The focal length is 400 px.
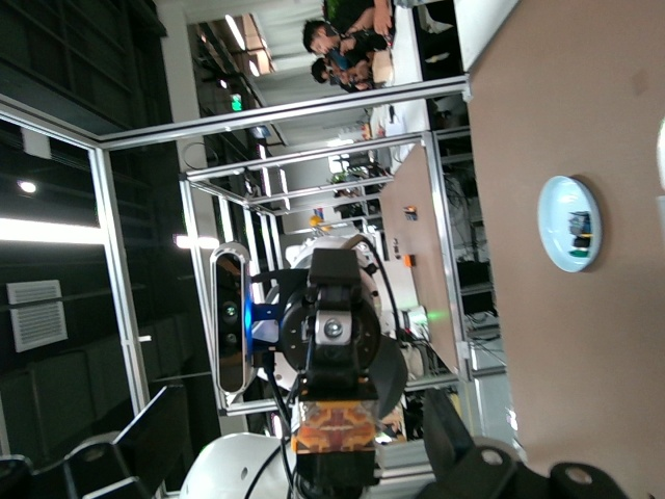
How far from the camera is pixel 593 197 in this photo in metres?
0.695

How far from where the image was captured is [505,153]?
103.5 centimetres

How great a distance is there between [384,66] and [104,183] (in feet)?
6.742

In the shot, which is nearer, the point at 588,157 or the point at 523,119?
the point at 588,157

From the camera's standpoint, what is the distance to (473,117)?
1.229m

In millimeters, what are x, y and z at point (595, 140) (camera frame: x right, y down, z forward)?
(439, -186, 671)

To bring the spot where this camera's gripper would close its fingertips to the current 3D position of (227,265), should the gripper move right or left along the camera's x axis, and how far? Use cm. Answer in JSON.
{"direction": "left", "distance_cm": 7.0}

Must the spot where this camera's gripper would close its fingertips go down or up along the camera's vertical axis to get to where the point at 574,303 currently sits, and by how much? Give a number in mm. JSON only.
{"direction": "down", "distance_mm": 45}

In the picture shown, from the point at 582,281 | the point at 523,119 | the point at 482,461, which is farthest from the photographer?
the point at 523,119

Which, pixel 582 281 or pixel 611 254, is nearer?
pixel 611 254

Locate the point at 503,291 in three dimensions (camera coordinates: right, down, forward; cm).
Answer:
(50.0, 12.0, 119.2)

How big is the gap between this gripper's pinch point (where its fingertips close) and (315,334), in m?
0.034

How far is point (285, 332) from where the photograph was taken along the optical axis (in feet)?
0.953

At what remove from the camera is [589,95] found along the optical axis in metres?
0.669

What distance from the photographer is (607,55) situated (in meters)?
0.614

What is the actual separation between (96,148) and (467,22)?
118.3 cm

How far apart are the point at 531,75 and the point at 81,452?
38.74 inches

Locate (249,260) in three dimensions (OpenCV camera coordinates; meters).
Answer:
(-0.066, 0.007, 0.313)

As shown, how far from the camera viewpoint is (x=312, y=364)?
16.8cm

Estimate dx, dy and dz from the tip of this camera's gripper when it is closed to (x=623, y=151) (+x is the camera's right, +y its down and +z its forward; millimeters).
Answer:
(452, -213, 445)

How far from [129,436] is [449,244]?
6.249ft

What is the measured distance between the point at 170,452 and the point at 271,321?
0.206 meters

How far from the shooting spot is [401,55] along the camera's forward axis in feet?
7.483

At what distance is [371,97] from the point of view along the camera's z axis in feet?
4.082

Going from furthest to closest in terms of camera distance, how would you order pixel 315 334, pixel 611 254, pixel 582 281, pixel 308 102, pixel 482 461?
pixel 308 102, pixel 582 281, pixel 611 254, pixel 315 334, pixel 482 461

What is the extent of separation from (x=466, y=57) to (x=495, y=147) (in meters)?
0.315

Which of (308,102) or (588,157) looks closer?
(588,157)
